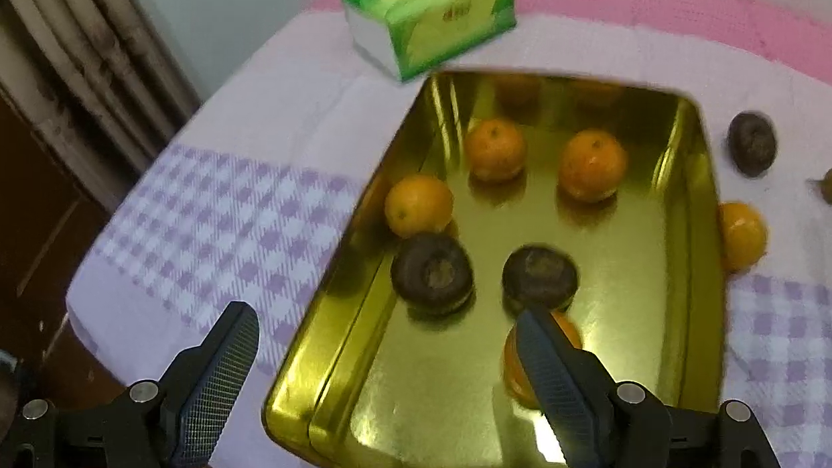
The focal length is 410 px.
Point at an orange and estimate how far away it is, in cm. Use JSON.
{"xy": [593, 162], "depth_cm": 20.3}
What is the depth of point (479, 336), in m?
0.193
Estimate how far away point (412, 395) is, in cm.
18.4
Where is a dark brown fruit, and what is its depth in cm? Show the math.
Pixel: (430, 268)
Edge pixels: (432, 232), (432, 314)
Apparent size = 314 − 232 = 82 px
Actual size ≈ 4.0 cm
Distance from the camera = focal length × actual size ÷ apparent size = 410 × 4.0 ÷ 82 = 20.0 cm
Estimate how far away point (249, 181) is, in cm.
31.2
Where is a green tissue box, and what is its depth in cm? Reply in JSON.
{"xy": [411, 20], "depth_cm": 30.3}
